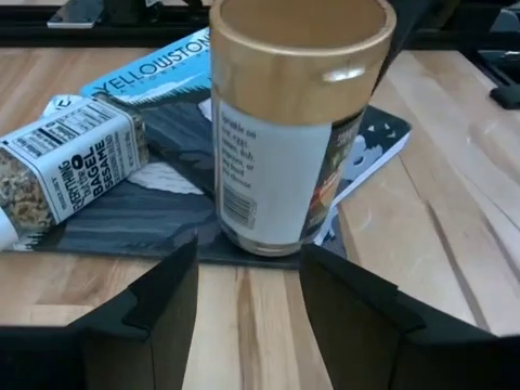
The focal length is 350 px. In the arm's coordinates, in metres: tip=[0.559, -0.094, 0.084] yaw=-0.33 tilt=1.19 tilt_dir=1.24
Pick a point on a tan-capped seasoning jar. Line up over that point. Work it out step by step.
Tan-capped seasoning jar: pixel (299, 119)
Where the gripper would land: (231, 358)
Error right in the image ≈ 0.021 m
Error up in the image ≈ 0.038 m
Image right, in the arm's axes = (cos(yaw), sin(yaw)) = (cos(-0.33), sin(-0.33)) = (0.946, -0.324)
Image up, in the arm's axes = (-sin(yaw), cos(yaw)) = (0.324, 0.946)
Move = error right * image right + error up * image up = 0.021 * (0.946, -0.324) + 0.038 * (0.324, 0.946) = (0.032, 0.029) m
New position = tip + move = (0.559, -0.094) + (0.032, 0.029) = (0.591, -0.065) m
Length of the move = sqrt(0.032^2 + 0.029^2) = 0.043 m
Lined up before moving (within 0.02 m)? 0.043 >= 0.02, so no
